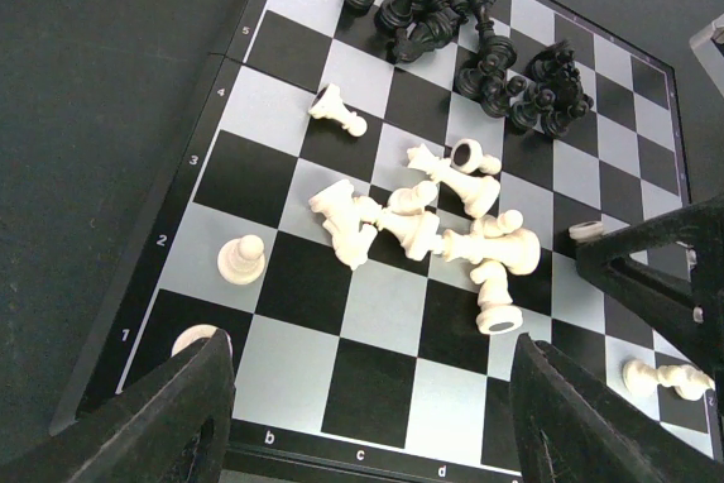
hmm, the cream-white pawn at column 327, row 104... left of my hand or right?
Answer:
Left, that's it.
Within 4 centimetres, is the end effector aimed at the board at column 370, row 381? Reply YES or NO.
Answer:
NO
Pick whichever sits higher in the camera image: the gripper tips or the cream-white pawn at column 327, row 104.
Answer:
In the camera image, the cream-white pawn at column 327, row 104 appears higher than the gripper tips.
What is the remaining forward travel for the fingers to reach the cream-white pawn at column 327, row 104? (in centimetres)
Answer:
Around 12.2 centimetres to go.
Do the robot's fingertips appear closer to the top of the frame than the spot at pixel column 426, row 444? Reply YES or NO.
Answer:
YES.
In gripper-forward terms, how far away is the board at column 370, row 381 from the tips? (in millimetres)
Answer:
Roughly 57 millimetres.
